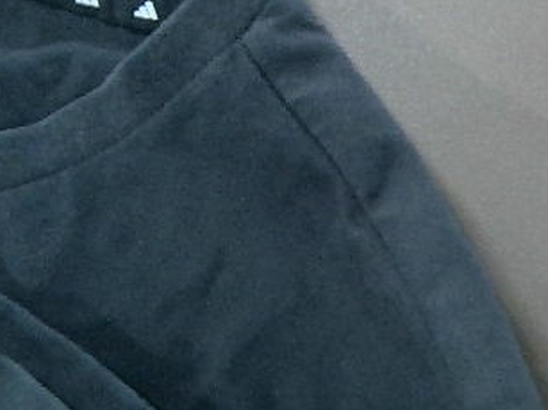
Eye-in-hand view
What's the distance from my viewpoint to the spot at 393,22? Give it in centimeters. approximately 20.2 centimeters
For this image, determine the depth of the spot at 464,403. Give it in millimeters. approximately 177 millimeters
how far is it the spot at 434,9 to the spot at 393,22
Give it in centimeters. approximately 1.0 centimeters
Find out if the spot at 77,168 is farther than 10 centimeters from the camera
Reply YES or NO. YES
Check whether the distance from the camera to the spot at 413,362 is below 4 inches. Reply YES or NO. NO
